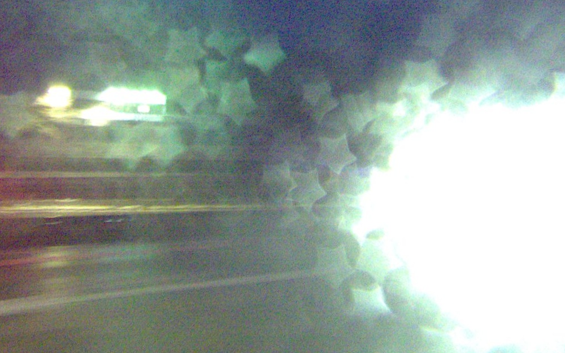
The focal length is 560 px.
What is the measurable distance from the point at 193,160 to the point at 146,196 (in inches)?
1413

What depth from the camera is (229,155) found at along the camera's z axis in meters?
45.3

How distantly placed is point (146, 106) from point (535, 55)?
872 inches

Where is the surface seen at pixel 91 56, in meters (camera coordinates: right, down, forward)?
(-8.89, -5.36, 24.88)

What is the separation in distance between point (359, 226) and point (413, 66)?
2742cm

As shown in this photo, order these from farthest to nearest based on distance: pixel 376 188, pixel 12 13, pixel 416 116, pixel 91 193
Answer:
1. pixel 416 116
2. pixel 12 13
3. pixel 376 188
4. pixel 91 193

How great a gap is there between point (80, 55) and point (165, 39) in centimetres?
403

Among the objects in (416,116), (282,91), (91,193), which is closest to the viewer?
(91,193)

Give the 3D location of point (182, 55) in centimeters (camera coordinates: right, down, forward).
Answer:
(-484, -563, 2633)

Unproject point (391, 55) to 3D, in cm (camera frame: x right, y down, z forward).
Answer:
(678, -730, 3527)

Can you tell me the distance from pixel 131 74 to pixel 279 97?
8.53 meters

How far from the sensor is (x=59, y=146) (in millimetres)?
39508

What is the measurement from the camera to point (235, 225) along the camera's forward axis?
30.1ft

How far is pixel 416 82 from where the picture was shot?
34726 millimetres

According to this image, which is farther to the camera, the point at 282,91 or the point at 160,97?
the point at 282,91

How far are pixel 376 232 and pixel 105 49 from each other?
1921 cm

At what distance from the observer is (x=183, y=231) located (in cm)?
856

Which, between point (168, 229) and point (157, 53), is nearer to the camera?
point (168, 229)

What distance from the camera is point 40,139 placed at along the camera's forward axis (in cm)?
3890

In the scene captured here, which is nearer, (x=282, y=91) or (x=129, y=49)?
(x=129, y=49)

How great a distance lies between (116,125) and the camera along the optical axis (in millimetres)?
25648

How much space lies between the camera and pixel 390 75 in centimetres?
3528

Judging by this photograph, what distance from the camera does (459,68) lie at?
188 ft
